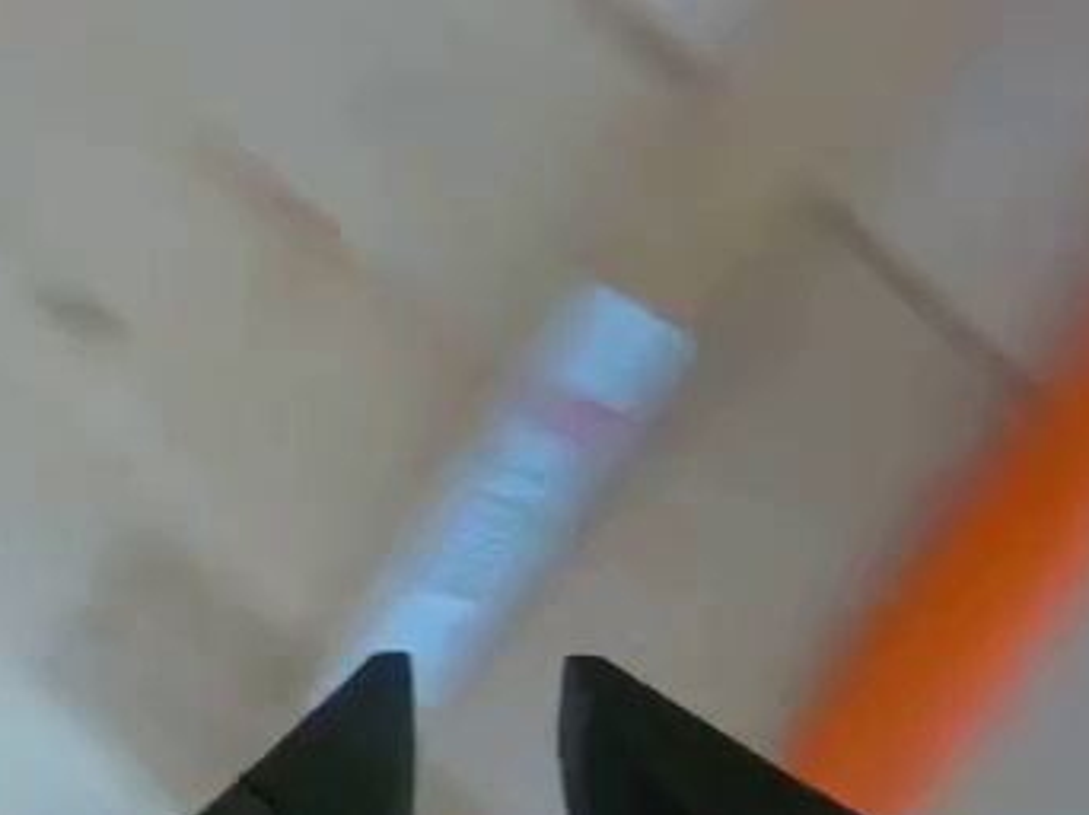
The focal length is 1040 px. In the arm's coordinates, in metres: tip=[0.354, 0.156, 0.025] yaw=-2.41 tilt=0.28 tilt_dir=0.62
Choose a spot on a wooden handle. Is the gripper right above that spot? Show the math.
Wooden handle: pixel (969, 616)
Spot straight below the gripper: (547, 578)
Offset right in the image: about 0.053 m
Offset up in the image: about 0.001 m
Image right, in the arm's axes = (cos(yaw), sin(yaw)) = (cos(-2.41), sin(-2.41)) = (-0.744, -0.668)
Image up, in the arm's axes = (-sin(yaw), cos(yaw)) = (0.668, -0.744)
Move = offset right * image right + offset up * image up = 0.053 * (-0.744, -0.668) + 0.001 * (0.668, -0.744) = (-0.039, -0.036) m
Goal = tip + move = (0.354, 0.156) + (-0.039, -0.036) = (0.315, 0.120) m
Distance to move = sqrt((-0.039)^2 + (-0.036)^2) = 0.053 m
Lined up (within 0.02 m)? 0.053 >= 0.02, so no
